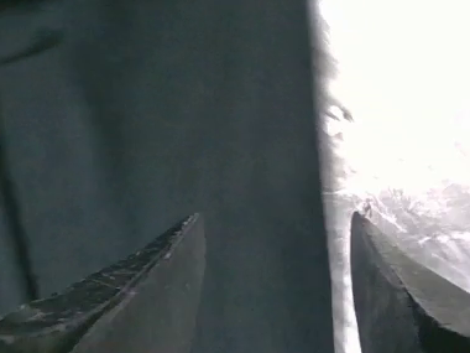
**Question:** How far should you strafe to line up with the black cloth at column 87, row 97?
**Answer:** 8.7 cm left

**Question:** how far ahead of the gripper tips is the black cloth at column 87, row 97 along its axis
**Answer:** About 7.9 cm

